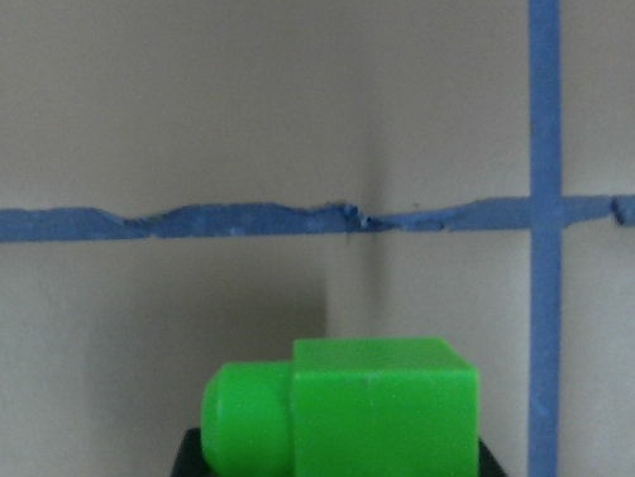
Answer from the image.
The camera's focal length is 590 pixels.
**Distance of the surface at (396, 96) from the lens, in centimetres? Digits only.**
18.3

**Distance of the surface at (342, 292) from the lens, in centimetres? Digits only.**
18.5

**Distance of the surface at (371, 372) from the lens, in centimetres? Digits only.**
12.3

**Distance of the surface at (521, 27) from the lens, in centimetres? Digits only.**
18.4

